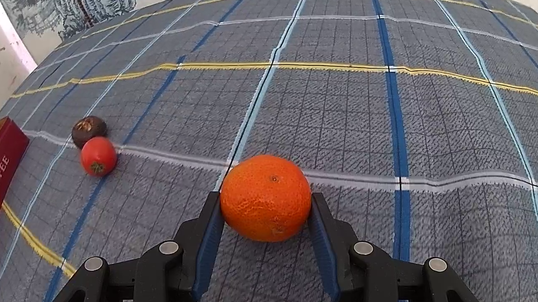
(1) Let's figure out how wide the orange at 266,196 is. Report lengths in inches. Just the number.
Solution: 1.5
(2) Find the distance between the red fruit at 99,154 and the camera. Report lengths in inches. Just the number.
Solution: 6.5
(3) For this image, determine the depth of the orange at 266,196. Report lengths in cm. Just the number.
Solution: 10.1
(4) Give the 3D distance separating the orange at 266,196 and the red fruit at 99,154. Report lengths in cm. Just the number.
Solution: 14.1
